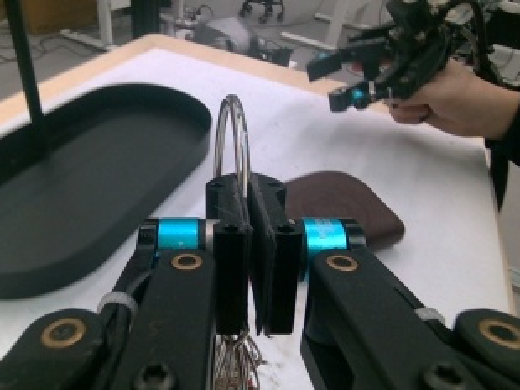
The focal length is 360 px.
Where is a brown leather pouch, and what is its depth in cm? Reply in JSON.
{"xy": [326, 194], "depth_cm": 31.4}
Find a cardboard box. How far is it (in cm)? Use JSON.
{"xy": [52, 15], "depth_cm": 224.7}
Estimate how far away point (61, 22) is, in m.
2.30
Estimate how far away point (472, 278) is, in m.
0.30
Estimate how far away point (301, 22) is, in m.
3.00
